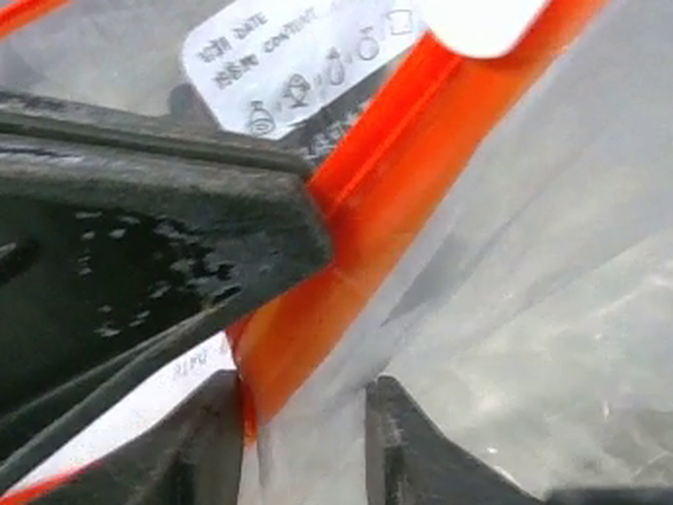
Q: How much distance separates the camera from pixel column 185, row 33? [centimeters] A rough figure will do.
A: 29 centimetres
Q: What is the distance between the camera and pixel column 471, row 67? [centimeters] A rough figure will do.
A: 9 centimetres
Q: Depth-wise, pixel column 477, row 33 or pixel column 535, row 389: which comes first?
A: Pixel column 477, row 33
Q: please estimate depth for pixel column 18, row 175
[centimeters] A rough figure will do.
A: 8 centimetres
